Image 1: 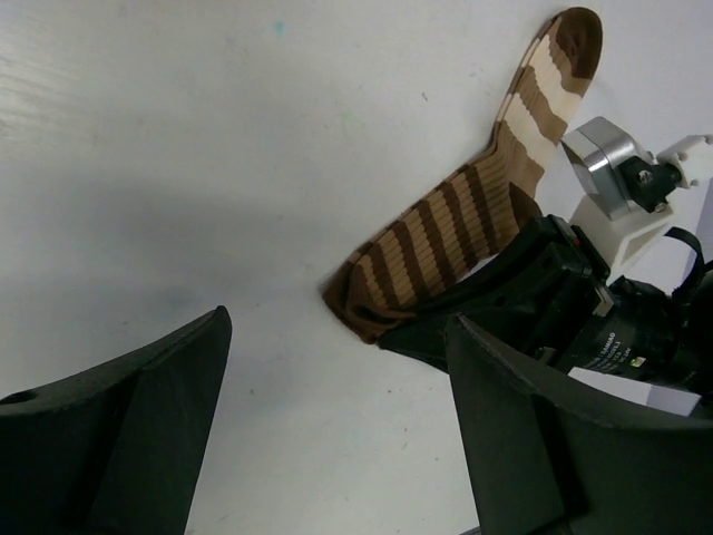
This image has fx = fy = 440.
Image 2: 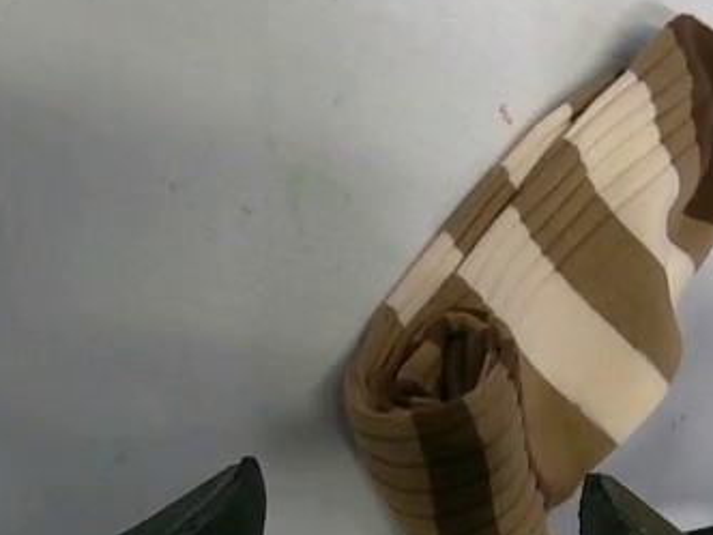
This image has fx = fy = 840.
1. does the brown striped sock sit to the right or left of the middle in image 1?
right
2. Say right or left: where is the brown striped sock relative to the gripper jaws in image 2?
right
